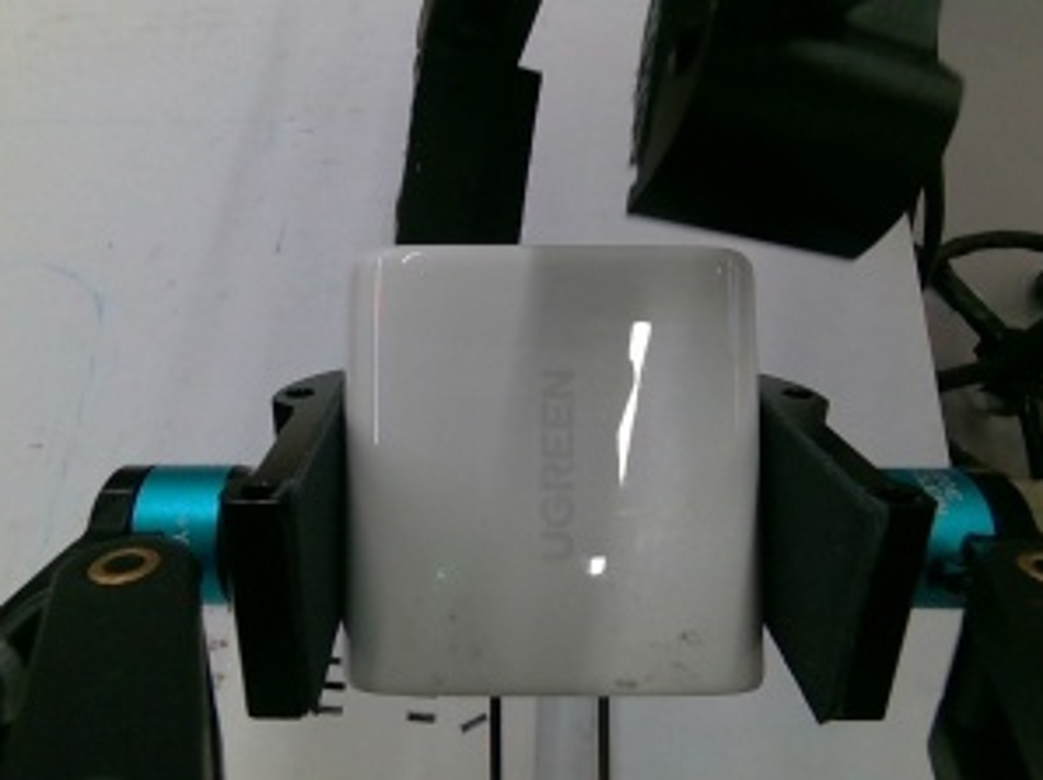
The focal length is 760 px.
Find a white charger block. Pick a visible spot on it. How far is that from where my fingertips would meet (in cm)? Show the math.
Where the fingertips would meet: at (537, 470), depth: about 11.4 cm
White charger block: at (551, 407), depth: about 8.9 cm
Ahead = object depth - fingertip depth = 8.9 - 11.4 = -2.5 cm
Right of the fingertips: about 0.0 cm
Down from the fingertips: about -0.9 cm
Distance = sqrt(ahead^2 + right^2 + down^2) = sqrt((-2.5)^2 + 0.0^2 + (-0.9)^2) = 2.7 cm
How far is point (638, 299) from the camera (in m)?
0.088
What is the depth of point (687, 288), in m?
0.088
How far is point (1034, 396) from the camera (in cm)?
84.6
